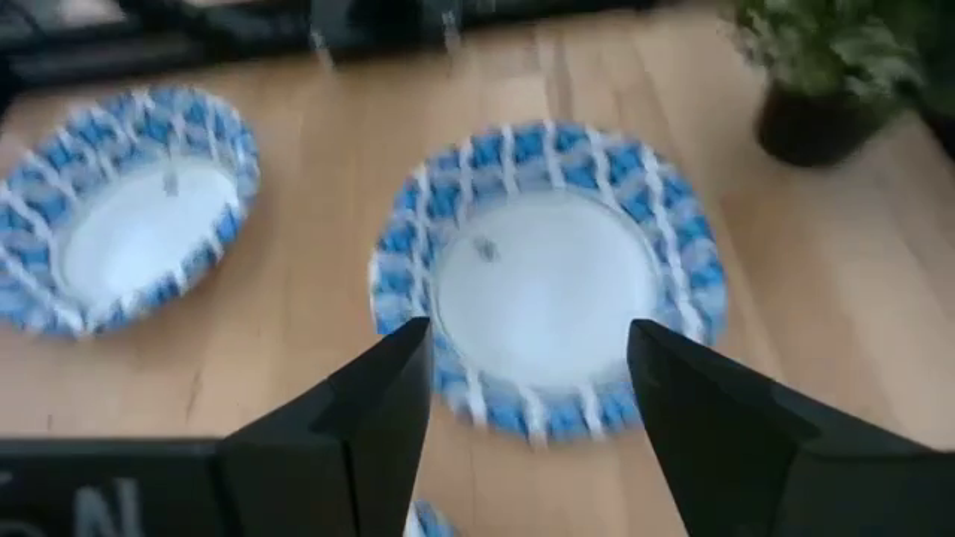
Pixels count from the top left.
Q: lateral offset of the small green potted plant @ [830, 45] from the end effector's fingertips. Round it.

5 inches to the right or so.

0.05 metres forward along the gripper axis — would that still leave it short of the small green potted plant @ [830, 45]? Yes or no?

Yes

